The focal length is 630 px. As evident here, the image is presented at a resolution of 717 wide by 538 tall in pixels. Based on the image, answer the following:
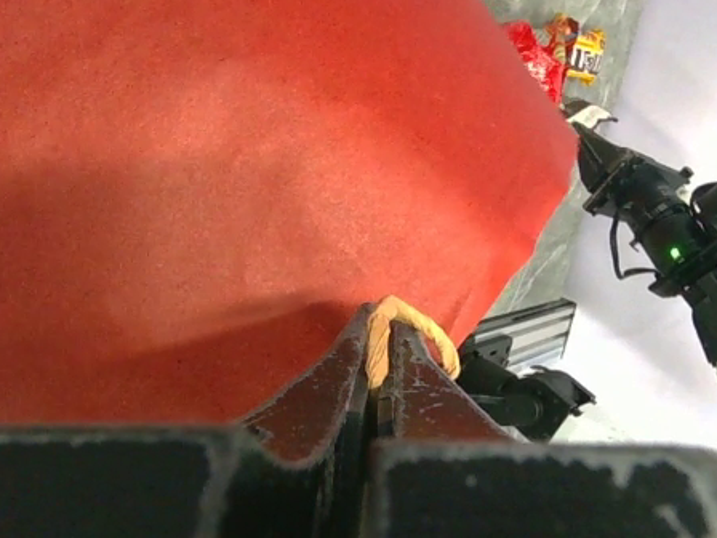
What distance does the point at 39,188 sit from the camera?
0.455 ft

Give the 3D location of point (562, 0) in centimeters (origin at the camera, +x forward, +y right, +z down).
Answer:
(64.2, 21.9, -28.8)

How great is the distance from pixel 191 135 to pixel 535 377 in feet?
1.911

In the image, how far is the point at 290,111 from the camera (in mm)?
159

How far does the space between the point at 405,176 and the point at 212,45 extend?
5.9 cm

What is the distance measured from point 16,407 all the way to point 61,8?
3.30 inches

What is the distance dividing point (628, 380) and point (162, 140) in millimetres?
895

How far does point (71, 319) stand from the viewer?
14.2 centimetres

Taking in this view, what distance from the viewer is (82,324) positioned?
0.142m

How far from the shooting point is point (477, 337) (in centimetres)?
75.7

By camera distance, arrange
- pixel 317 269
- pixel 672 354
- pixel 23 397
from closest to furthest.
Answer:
pixel 23 397
pixel 317 269
pixel 672 354

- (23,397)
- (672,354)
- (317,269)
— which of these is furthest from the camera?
(672,354)

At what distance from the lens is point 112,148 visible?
0.144 metres

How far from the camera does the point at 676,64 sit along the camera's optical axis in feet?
2.634

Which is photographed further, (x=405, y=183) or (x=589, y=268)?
(x=589, y=268)

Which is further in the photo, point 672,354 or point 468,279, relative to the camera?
point 672,354

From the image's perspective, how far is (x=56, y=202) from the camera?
0.461 ft

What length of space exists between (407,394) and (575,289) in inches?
36.05

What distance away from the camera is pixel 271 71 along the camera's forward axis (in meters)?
0.157

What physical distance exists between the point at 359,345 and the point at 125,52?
8.6 cm

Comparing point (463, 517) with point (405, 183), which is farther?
point (405, 183)

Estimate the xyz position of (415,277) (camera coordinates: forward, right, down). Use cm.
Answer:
(17.0, 1.6, 0.2)

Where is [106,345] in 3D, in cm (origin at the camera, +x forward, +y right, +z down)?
(14.3, -5.5, 1.7)
